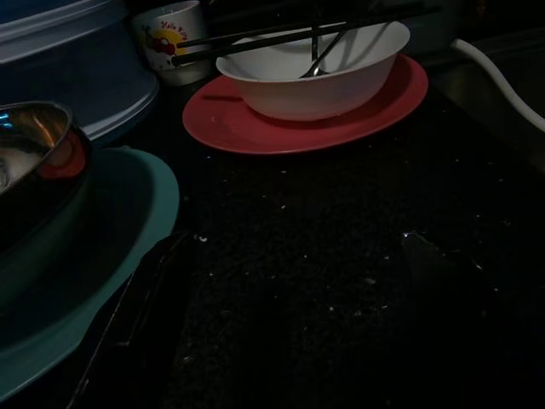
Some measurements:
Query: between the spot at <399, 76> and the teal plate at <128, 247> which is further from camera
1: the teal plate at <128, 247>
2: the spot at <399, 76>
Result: 2: the spot at <399, 76>
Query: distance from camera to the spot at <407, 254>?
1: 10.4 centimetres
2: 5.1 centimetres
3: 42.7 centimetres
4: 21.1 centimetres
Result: 1: 10.4 centimetres
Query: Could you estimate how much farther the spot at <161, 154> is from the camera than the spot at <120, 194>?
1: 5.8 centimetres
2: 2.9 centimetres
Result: 1: 5.8 centimetres
